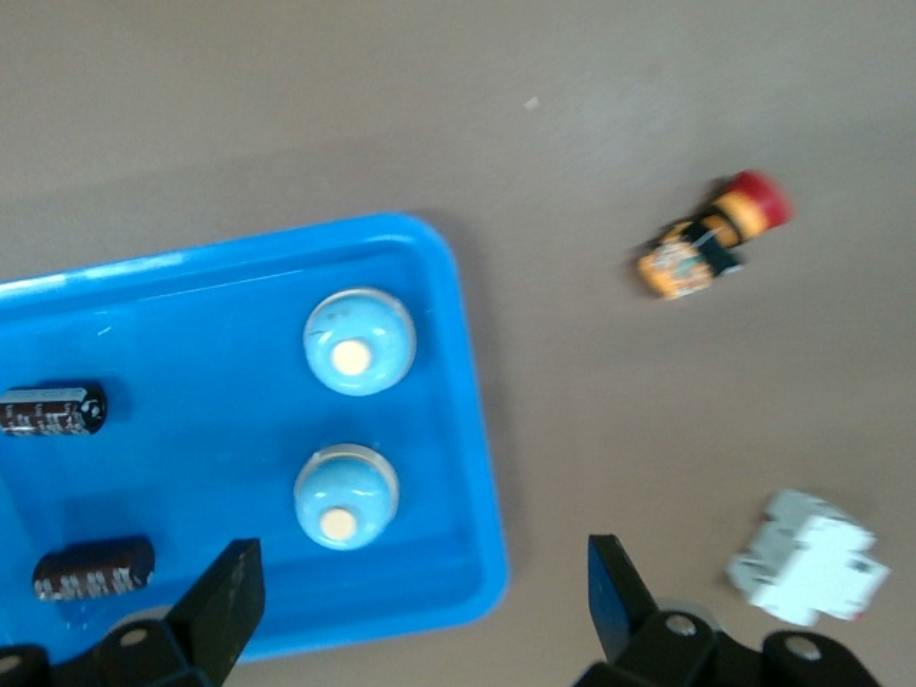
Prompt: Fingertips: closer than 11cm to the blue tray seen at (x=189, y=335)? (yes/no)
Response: No.

